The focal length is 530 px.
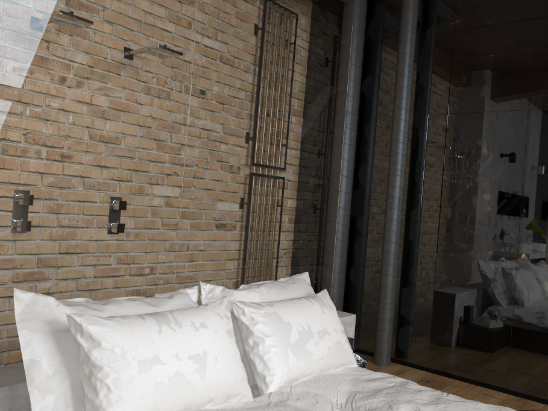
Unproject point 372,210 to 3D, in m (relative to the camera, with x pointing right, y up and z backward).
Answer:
(0.84, -0.04, -4.54)

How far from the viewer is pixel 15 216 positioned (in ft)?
6.58

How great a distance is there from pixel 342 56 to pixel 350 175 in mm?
1165

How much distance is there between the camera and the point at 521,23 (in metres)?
3.85

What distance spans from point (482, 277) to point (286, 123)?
193 cm

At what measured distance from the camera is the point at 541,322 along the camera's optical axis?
3.68m

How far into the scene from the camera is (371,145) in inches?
180

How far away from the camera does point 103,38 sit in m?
2.24

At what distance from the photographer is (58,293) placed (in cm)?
216

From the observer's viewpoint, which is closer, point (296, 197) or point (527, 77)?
point (296, 197)

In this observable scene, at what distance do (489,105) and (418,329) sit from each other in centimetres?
181

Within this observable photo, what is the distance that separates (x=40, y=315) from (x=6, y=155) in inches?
23.9

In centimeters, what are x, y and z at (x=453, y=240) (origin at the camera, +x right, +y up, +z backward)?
(137, -27, -409)

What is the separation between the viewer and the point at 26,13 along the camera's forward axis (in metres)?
1.99

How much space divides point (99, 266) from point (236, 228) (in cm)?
85

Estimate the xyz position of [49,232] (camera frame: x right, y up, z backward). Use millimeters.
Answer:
(-886, -108, -2114)

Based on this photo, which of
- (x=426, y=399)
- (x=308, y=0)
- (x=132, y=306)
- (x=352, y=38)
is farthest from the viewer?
(x=352, y=38)

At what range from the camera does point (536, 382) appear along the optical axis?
3677 millimetres

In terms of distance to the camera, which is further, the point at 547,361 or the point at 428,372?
the point at 428,372

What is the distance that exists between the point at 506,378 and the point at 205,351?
107 inches

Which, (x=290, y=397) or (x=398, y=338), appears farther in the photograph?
(x=398, y=338)

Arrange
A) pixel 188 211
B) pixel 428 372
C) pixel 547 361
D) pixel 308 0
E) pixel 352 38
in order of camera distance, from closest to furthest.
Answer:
pixel 188 211 < pixel 308 0 < pixel 547 361 < pixel 428 372 < pixel 352 38

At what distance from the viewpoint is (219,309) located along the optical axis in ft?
7.15
